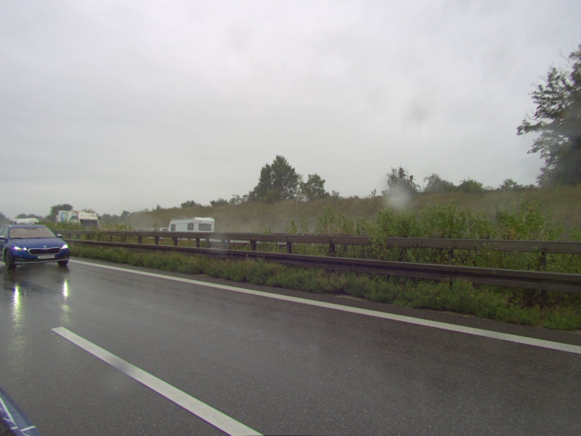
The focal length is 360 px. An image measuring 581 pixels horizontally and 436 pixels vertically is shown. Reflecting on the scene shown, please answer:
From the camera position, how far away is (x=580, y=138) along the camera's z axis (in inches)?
1456

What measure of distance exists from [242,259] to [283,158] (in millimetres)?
65133

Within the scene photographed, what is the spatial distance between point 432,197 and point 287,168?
123 feet

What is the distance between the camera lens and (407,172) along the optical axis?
229 feet

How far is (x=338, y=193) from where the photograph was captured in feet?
159

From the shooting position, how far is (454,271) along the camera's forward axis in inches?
254

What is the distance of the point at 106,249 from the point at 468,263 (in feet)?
47.2

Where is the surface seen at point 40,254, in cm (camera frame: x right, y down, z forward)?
(-863, 122, 1236)

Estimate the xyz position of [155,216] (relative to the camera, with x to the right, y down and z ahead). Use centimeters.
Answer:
(-2694, -31, 7190)

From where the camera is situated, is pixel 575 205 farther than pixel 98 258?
Yes

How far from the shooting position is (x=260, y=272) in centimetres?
887

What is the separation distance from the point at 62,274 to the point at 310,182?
66460 millimetres

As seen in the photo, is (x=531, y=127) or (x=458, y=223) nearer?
(x=458, y=223)

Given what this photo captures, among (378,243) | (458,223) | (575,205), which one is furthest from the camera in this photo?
(575,205)

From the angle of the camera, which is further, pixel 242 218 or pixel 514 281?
pixel 242 218

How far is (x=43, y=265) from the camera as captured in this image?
1240 cm

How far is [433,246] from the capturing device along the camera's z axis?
682 centimetres

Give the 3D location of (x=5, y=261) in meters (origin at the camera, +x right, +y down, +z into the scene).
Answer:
(-9.50, 1.41, 11.95)

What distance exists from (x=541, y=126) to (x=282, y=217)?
31001mm

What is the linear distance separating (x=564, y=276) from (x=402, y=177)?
6672 cm

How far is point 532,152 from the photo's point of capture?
4165cm

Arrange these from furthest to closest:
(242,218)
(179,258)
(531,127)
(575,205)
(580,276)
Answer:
(242,218) → (531,127) → (575,205) → (179,258) → (580,276)

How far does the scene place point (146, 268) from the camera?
1242 centimetres
